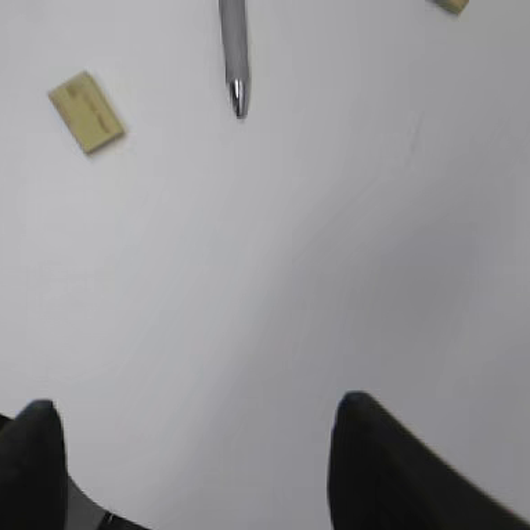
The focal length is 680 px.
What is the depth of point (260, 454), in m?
0.346
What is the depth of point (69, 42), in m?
0.314
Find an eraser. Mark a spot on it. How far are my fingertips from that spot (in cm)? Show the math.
Where the fingertips would meet: at (199, 448), depth ≈ 12.1 cm
Eraser: at (79, 100), depth ≈ 30.7 cm
Forward = object depth - fingertip depth = 30.7 - 12.1 = 18.6 cm
Right of the fingertips ≈ -5.6 cm
Down from the fingertips ≈ -11.8 cm
Total distance = √(forward² + right² + down²) = √(18.6² + (-5.6)² + (-11.8)²) = 22.7 cm
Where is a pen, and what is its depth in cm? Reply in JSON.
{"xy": [235, 20], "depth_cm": 30.4}
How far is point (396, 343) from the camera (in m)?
0.337
